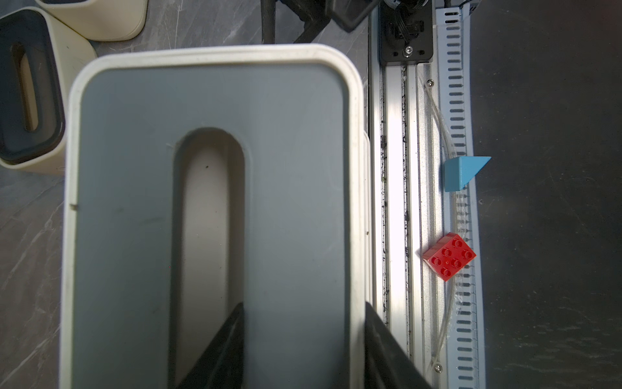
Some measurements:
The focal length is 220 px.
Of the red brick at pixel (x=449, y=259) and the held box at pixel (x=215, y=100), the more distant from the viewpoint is the red brick.
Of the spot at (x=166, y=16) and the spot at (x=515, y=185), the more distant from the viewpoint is the spot at (x=166, y=16).
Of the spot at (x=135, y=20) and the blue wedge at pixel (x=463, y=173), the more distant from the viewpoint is the spot at (x=135, y=20).
